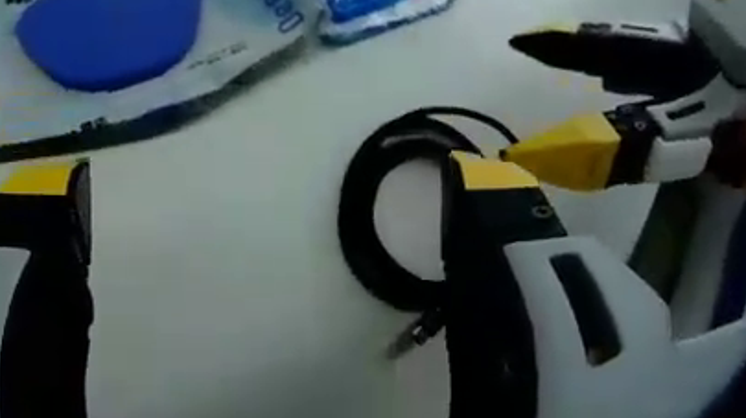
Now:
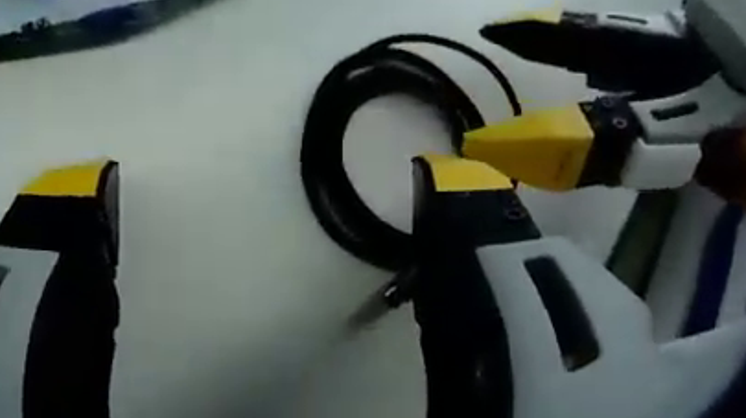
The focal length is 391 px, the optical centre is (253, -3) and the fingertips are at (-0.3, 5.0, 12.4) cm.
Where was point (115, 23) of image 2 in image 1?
[166, 117]
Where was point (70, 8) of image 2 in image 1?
[124, 106]
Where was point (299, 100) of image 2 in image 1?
[334, 171]
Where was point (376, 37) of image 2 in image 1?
[406, 110]
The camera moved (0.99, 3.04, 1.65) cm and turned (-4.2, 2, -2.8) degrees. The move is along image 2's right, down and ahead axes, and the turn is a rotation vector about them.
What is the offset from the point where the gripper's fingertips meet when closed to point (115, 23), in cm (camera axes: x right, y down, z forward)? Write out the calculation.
In image 1: (166, 117)
Lens distortion: too large to triangulate
Depth ≈ 16.2 cm
Right of the camera ≈ -6.0 cm
Down from the camera ≈ 1.1 cm
From the fingertips = (right, down, depth) - fingertips = (-6.0, 1.1, 16.2) - (-0.3, 5.0, 12.4) = (-5.7, -3.9, 3.8) cm
Between the fingers? no
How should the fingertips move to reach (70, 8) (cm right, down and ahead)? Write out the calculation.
In image 1: (124, 106)
Lens distortion: too large to triangulate
Depth ≈ 15.7 cm
Right of the camera ≈ -7.9 cm
Down from the camera ≈ 0.5 cm
From the fingertips = (right, down, depth) - fingertips = (-7.9, 0.5, 15.7) - (-0.3, 5.0, 12.4) = (-7.6, -4.5, 3.3) cm
Between the fingers? no
